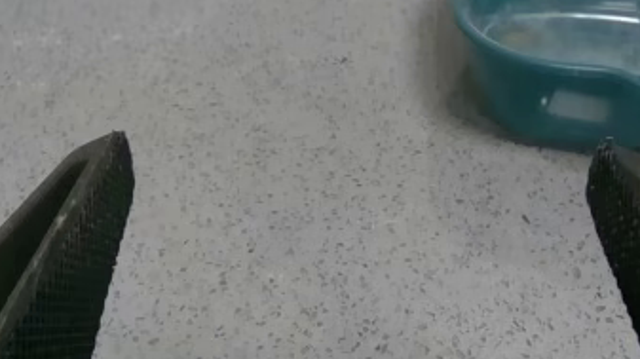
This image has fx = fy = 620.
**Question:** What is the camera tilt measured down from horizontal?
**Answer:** approx. 46°

